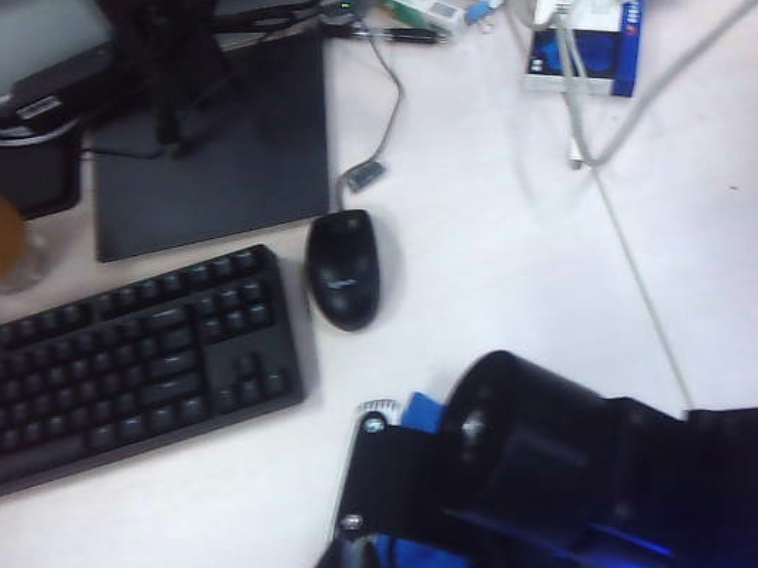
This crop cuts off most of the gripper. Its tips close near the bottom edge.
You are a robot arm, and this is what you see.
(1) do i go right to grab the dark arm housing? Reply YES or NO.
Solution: YES
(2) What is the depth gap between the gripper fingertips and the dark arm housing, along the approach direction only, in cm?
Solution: 8.4 cm
